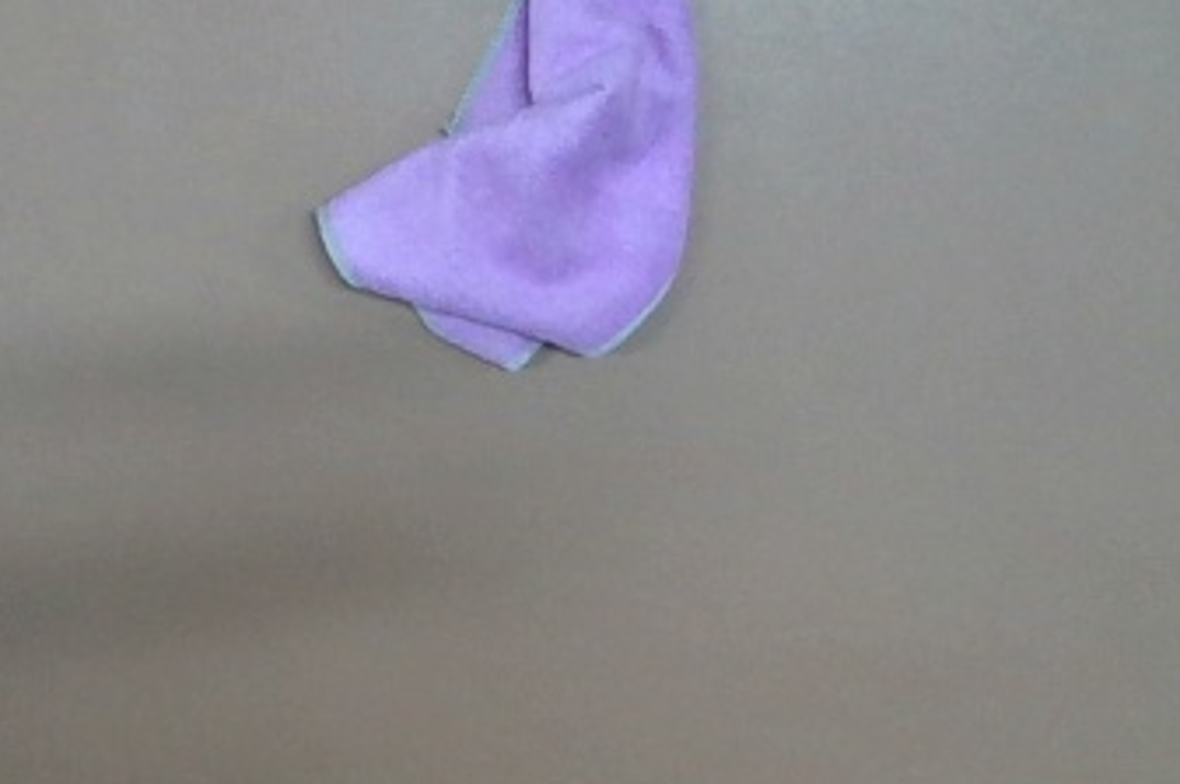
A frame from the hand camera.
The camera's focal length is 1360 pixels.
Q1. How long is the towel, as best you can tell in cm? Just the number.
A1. 18.2

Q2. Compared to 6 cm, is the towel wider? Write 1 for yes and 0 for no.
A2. 1

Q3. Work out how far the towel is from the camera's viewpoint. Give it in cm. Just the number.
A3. 58.8

